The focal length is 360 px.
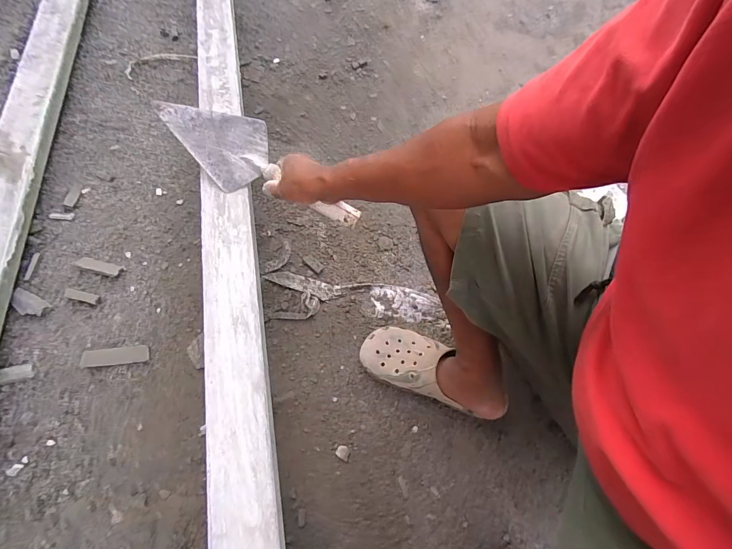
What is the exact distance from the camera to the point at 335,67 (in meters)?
1.04

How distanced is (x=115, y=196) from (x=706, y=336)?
1010 mm

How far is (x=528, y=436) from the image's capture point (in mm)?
674

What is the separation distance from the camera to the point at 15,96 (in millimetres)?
807

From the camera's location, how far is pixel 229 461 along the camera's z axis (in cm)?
43.2

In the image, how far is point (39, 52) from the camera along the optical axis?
874 mm

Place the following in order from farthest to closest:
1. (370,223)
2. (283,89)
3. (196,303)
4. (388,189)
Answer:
(283,89), (370,223), (196,303), (388,189)

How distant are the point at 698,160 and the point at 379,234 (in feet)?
2.15

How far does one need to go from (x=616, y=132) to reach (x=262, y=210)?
0.73 meters

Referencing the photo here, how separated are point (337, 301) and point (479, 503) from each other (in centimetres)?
45.1

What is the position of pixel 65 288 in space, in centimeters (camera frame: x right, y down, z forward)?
(-59.5, 2.8, 70.8)

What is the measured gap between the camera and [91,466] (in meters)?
0.61

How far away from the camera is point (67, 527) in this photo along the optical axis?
55.4cm

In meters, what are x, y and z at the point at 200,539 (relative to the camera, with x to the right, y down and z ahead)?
(-0.266, 0.425, 0.575)

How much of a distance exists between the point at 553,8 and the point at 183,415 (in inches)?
57.61

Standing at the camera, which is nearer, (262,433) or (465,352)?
(262,433)

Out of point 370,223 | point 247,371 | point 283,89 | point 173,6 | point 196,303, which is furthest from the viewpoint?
point 173,6

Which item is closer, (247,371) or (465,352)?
(247,371)

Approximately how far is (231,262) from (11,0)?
1.17m

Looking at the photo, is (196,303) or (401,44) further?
(401,44)

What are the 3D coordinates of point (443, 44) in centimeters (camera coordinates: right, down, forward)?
(22.6, -67.2, 104.7)

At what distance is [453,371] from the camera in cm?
61.9

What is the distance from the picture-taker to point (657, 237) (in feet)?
0.73
